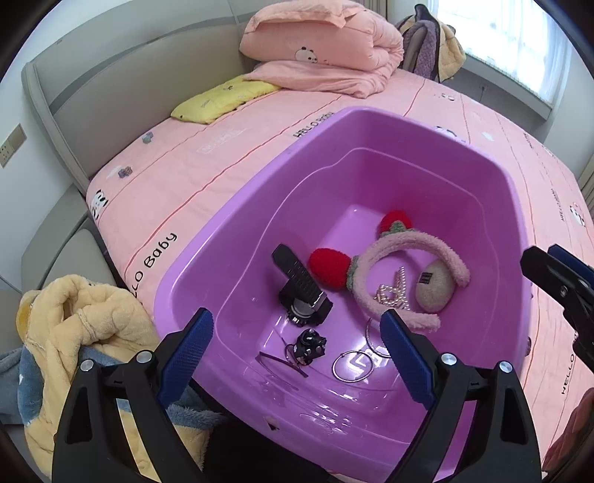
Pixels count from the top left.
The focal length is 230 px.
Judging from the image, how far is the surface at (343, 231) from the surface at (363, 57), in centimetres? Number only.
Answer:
75
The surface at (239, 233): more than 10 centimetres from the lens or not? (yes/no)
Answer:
Yes
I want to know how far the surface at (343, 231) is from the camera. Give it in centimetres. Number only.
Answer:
38
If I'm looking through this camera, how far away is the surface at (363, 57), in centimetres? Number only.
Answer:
61
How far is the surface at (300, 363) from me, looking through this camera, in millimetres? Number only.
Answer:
268
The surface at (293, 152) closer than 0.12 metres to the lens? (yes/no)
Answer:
No
